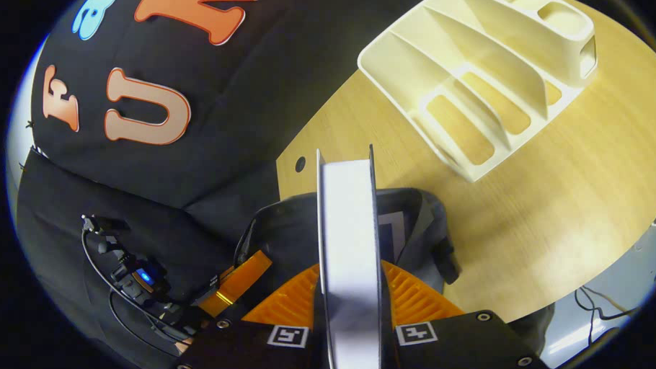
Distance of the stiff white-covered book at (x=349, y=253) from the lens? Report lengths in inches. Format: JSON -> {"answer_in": 4.8}
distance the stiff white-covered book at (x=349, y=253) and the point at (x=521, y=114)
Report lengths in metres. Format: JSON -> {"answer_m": 0.352}
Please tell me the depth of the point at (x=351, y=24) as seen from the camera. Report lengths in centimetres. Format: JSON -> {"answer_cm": 43.5}
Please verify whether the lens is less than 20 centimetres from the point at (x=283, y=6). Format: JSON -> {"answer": false}
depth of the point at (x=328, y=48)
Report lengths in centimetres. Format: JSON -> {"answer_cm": 49.8}
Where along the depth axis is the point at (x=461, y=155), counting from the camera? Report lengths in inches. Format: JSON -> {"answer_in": 13.2}
